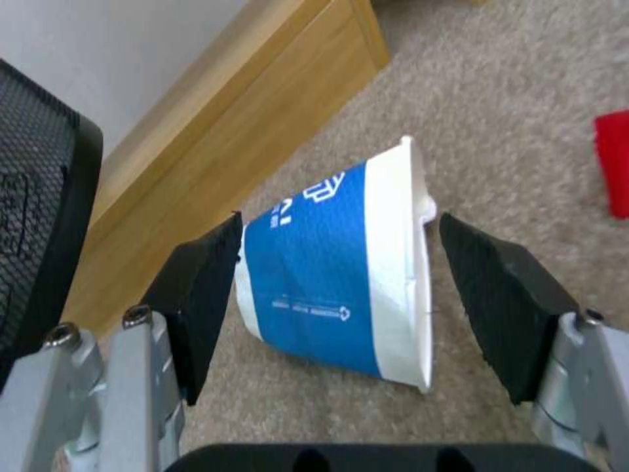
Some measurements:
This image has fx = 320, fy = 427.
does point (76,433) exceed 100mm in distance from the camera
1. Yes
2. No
2
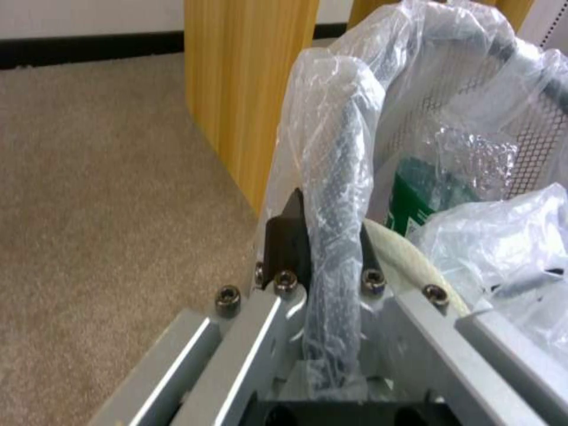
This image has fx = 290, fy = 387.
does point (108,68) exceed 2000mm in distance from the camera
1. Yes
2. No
2
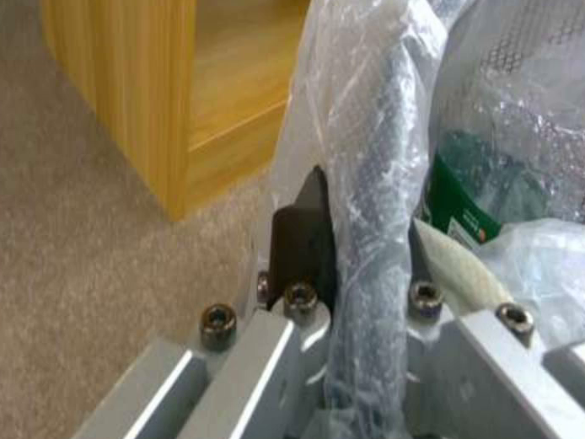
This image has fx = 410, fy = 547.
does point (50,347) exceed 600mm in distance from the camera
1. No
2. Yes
1
